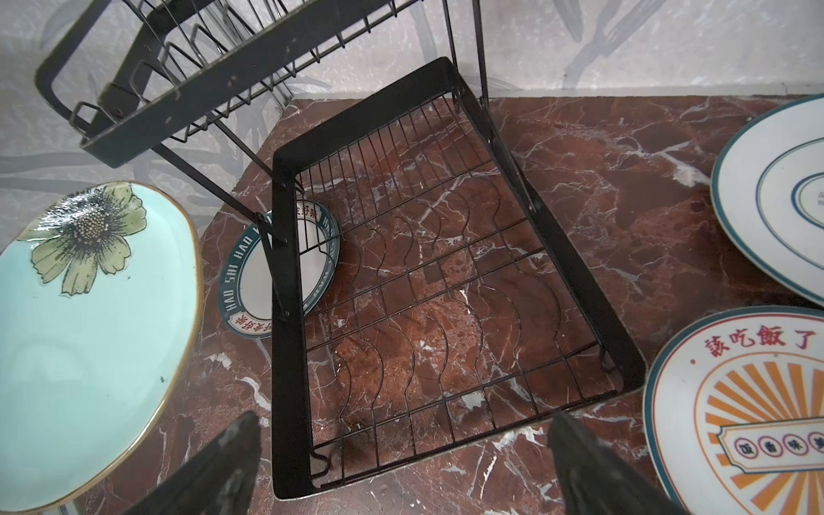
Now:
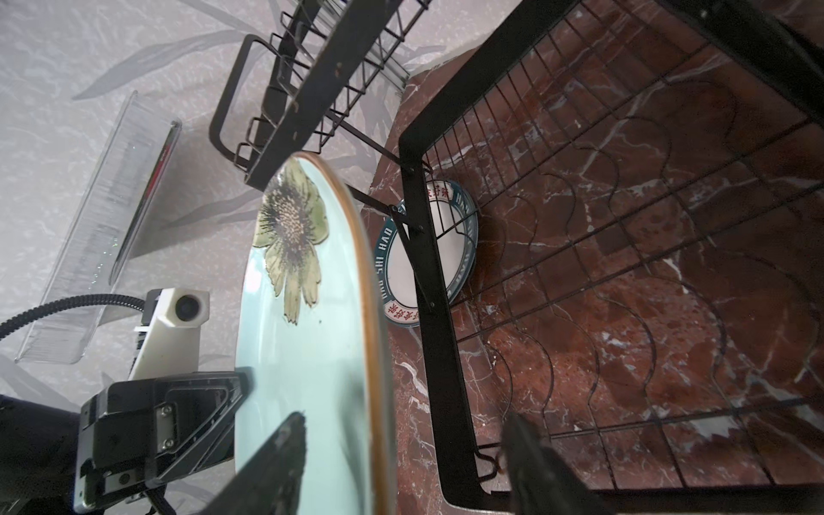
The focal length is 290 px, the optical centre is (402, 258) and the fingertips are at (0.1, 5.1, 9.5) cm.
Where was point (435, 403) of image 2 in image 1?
[278, 407]
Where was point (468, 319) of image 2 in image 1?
[320, 331]
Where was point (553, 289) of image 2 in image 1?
[391, 307]
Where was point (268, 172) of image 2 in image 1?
[123, 145]
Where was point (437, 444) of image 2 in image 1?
[274, 450]
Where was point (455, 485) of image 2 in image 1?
[285, 478]
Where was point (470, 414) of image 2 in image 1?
[311, 420]
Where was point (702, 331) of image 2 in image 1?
[474, 339]
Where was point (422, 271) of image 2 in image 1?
[281, 282]
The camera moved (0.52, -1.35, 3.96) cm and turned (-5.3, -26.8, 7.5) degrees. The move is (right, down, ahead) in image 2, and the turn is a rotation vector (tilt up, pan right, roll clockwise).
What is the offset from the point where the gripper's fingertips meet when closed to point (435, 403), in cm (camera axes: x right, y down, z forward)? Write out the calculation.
Same point in image 1: (278, 407)
Lens distortion: small
Corrected for the turn = (278, 407) rotated by (5.3, 26.8, -7.5) degrees = (439, 371)
Shift in y = 371 - 403 = -32 px
Pixels from centre = 371 - 258 = 113 px
Depth = (focal length · move down - pixels from centre · move ahead) / shift = (290 · (-1.35) - 113 · 3.96) / (-32) = (-391.5 - 447.48) / (-32) = -838.98 / (-32) = 26.2 cm
Right of the camera ≈ 3.0 cm
Down from the camera ≈ 12.2 cm
Offset = (right, down, depth) - fingertips = (3.0, 12.2, 26.2) - (0.1, 5.1, 9.5) = (2.9, 7.1, 16.7) cm
Between the fingers? no
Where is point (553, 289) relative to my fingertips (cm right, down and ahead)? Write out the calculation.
Same point in image 1: (391, 307)
Lens distortion: small, but non-square pixels can throw off triangulation
Estimated depth ≈ 27.3 cm
Right of the camera ≈ 14.3 cm
Down from the camera ≈ 2.7 cm
Offset = (right, down, depth) - fingertips = (14.3, 2.7, 27.3) - (0.1, 5.1, 9.5) = (14.2, -2.4, 17.8) cm
Between the fingers? no
